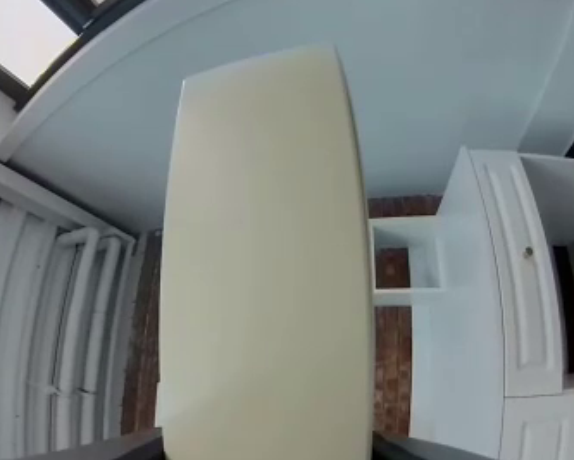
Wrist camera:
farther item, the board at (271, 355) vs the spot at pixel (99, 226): The spot at pixel (99, 226)
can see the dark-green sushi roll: NO
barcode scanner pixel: Can't see any barcode scanner
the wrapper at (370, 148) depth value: Not in view
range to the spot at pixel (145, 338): 1.485 metres
